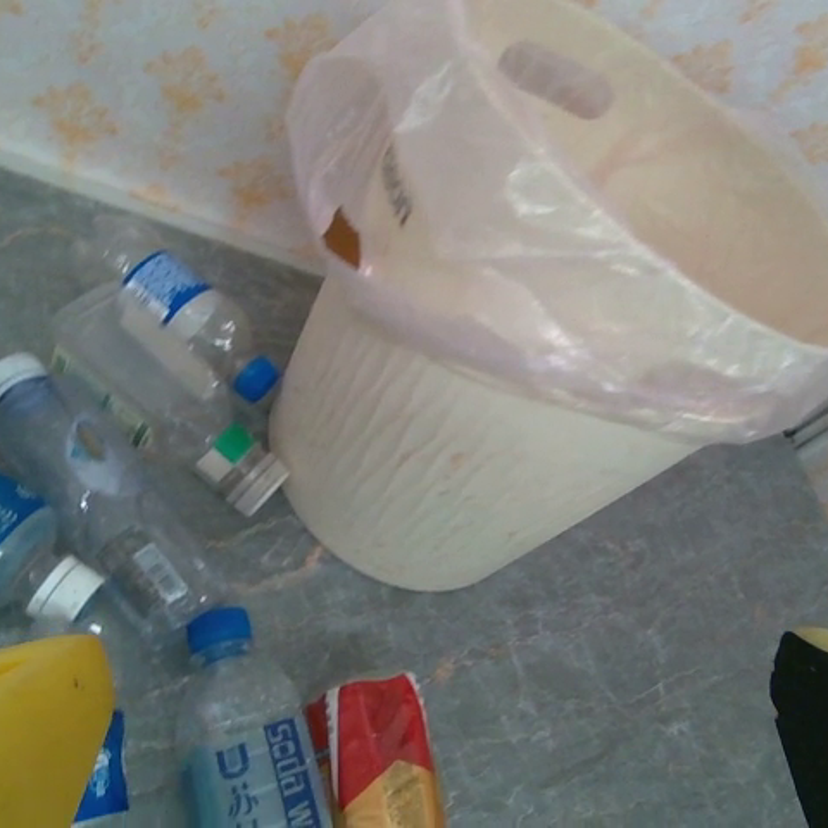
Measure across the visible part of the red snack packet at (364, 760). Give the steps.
Physical span ≈ 5.3 cm
Opposite edges: (328, 767), (430, 748)
Span in the image = √((430 − 328)² + (767 − 748)²) = 104 px
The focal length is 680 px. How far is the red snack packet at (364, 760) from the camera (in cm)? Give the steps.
Depth = focal length × physical span ÷ span in the image = 680 × 5.3 ÷ 104 = 34.7 cm
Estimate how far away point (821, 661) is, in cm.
8.2
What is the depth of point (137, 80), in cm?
50.7
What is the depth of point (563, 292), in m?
0.248
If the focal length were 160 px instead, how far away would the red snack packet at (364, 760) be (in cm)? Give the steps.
Depth = focal length × physical span ÷ span in the image = 160 × 5.3 ÷ 104 = 8.2 cm
